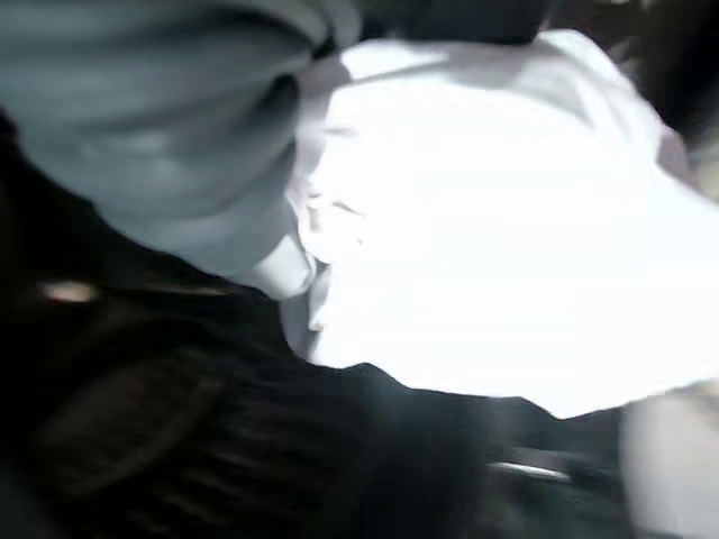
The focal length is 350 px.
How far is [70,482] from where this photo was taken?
121 millimetres

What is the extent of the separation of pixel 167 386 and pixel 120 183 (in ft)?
0.383

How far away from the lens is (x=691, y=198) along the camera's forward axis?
9.0cm

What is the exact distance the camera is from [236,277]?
0.082m

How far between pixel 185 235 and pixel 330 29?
50 millimetres

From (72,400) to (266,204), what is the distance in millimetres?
129

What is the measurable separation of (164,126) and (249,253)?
1.27 inches

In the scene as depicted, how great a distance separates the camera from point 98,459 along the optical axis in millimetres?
128

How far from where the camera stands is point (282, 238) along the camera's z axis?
79mm

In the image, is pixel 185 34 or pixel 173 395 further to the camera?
pixel 173 395

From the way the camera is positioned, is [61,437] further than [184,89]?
Yes

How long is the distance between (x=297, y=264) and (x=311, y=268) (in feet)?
0.034

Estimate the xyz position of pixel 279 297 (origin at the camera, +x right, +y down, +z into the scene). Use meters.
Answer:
(-0.017, 0.003, 0.094)

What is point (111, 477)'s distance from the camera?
126mm

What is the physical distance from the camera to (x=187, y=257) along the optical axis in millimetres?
73

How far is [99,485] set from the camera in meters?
0.123

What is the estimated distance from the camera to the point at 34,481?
0.116 m

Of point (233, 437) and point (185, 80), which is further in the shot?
point (233, 437)

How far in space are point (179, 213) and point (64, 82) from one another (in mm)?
23

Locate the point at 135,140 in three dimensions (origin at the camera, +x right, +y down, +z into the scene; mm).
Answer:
(-28, -19, 48)

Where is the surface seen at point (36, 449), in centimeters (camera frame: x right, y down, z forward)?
(-10.7, 5.7, 12.4)
